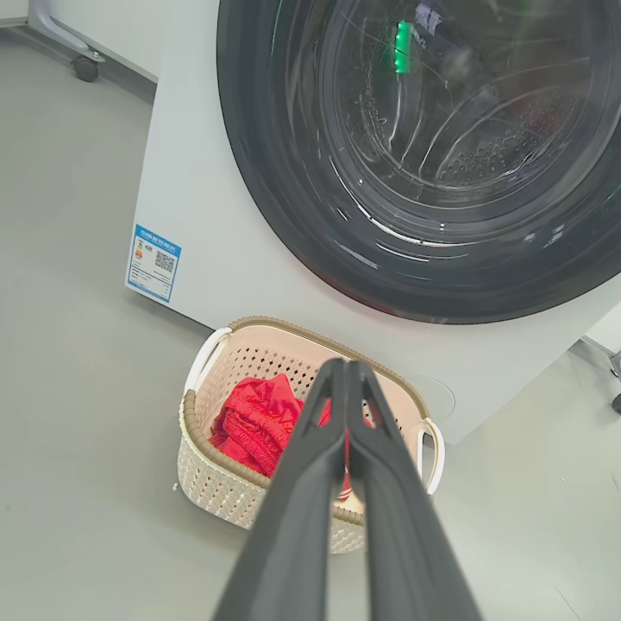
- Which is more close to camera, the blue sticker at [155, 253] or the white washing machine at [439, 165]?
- the white washing machine
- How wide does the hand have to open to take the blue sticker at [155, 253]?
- 68 mm
